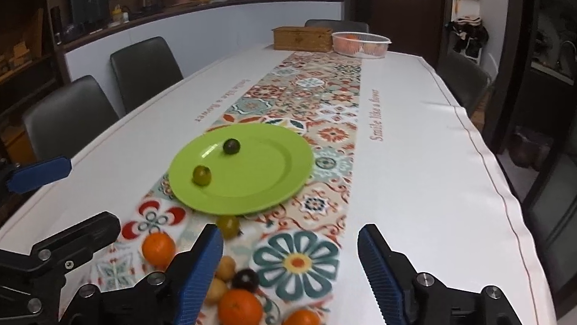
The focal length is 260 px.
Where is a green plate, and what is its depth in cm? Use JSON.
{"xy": [271, 166], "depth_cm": 39.0}
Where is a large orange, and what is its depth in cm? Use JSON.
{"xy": [239, 308], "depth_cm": 18.7}
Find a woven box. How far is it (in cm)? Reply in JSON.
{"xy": [287, 38], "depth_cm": 105.9}
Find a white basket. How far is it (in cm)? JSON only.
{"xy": [350, 44], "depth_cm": 95.2}
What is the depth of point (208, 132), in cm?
44.9
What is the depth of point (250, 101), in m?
0.61
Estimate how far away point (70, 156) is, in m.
0.67
